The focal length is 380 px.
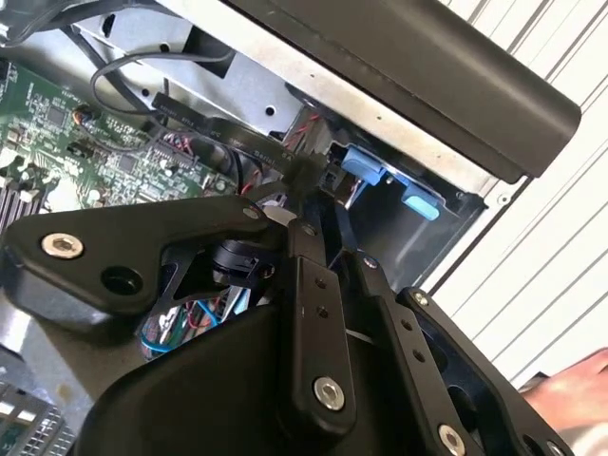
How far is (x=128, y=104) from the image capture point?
0.948 ft

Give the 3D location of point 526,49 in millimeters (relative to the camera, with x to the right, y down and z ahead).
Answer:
(165, -130, 275)

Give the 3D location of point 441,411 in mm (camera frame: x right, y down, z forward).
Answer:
(27, 36, 73)

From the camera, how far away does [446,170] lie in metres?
0.14

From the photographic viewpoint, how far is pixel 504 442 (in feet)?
0.26

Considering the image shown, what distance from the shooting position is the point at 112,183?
30.4cm

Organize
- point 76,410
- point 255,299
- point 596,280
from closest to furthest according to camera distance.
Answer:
point 76,410, point 255,299, point 596,280

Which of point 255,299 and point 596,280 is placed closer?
point 255,299

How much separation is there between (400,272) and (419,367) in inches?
4.76

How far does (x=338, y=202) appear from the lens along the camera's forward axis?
0.542 feet

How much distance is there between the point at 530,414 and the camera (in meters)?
0.09

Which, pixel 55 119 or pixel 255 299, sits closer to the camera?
pixel 255 299

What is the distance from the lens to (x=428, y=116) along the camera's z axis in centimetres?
13.6

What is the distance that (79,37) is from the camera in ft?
0.85

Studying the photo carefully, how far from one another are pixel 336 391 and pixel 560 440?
57 mm

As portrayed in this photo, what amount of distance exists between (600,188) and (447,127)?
0.27 m

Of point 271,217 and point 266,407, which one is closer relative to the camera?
point 266,407

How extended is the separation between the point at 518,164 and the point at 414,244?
7.0 cm

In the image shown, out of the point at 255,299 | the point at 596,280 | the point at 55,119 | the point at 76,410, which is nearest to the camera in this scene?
the point at 76,410

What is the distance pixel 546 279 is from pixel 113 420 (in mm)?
405

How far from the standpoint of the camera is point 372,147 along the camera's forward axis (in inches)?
6.19

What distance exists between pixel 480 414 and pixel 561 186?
301 millimetres

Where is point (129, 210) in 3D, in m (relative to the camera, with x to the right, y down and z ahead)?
(-0.040, -0.004, 0.087)
